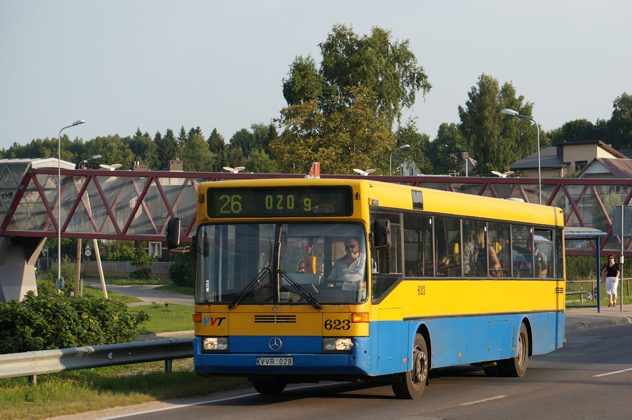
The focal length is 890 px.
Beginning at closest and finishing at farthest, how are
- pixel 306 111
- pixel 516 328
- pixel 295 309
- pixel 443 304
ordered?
pixel 295 309 → pixel 443 304 → pixel 516 328 → pixel 306 111

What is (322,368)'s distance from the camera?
35.3ft

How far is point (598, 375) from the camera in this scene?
14945 millimetres

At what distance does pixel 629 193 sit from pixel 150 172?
25.8m

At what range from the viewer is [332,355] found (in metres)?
10.7

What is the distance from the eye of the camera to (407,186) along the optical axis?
1270cm

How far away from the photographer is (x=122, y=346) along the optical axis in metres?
13.0

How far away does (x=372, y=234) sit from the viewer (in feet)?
36.4

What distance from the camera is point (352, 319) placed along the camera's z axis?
422 inches

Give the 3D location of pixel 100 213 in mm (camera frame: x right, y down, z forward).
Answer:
(-12412, 182, 51500)

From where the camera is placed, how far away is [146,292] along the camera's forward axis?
71.7 meters

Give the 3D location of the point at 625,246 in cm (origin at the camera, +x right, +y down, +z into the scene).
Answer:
(1591, 189, 4594)

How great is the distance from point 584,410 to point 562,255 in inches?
304

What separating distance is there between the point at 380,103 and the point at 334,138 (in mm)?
8419

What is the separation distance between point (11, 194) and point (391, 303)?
46.0 meters

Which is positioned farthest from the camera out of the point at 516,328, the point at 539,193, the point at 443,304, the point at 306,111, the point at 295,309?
the point at 306,111

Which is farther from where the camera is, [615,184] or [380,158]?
[380,158]

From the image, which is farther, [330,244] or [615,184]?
[615,184]

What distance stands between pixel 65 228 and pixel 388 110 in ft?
86.1

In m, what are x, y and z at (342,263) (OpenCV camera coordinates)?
(0.32, 0.65, 10.90)

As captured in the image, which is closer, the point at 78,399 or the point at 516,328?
the point at 78,399

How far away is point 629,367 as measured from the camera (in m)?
16.2

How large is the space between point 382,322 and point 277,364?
1.41m
